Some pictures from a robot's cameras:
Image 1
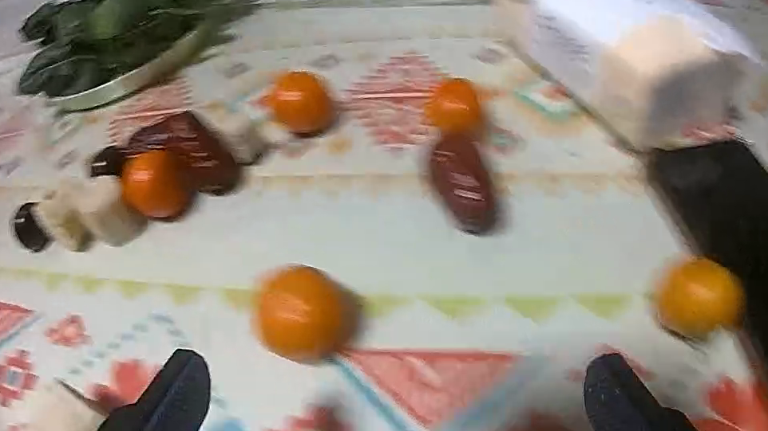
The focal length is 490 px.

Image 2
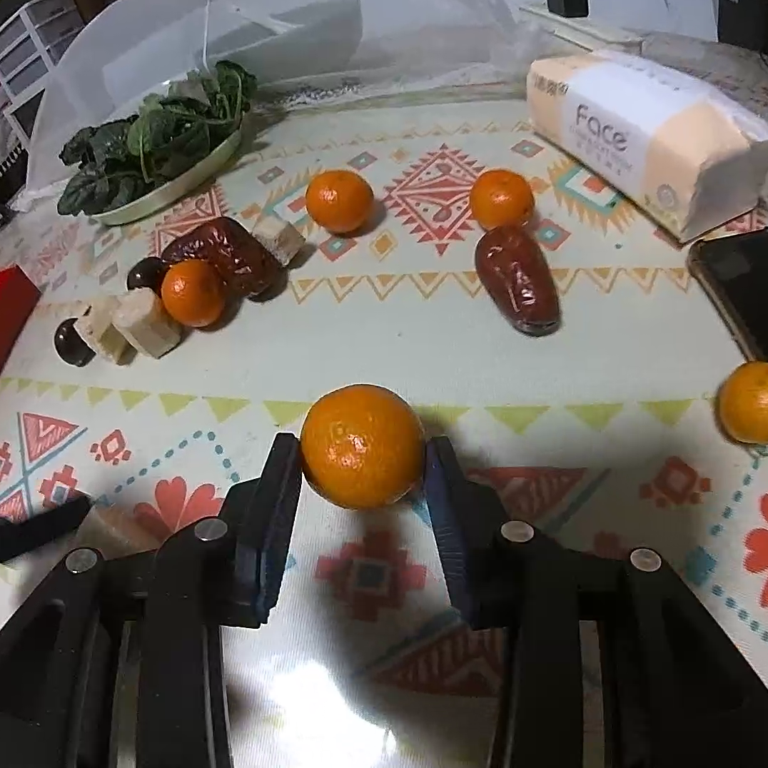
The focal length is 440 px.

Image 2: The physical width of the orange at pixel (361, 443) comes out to 3.3 cm.
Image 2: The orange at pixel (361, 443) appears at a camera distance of 10.8 cm.
